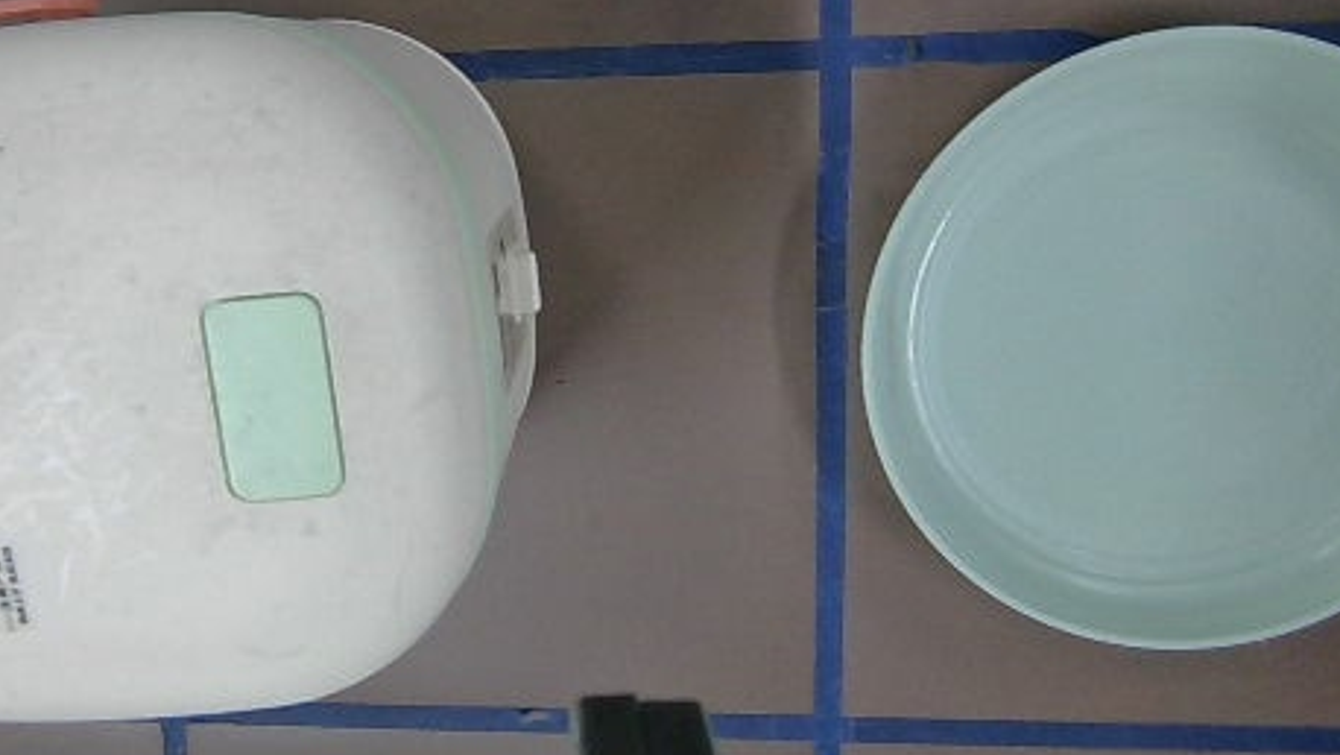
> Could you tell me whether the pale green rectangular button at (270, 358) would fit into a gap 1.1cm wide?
No
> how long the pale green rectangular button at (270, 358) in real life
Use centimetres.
4.4
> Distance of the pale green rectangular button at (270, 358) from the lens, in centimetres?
28.6
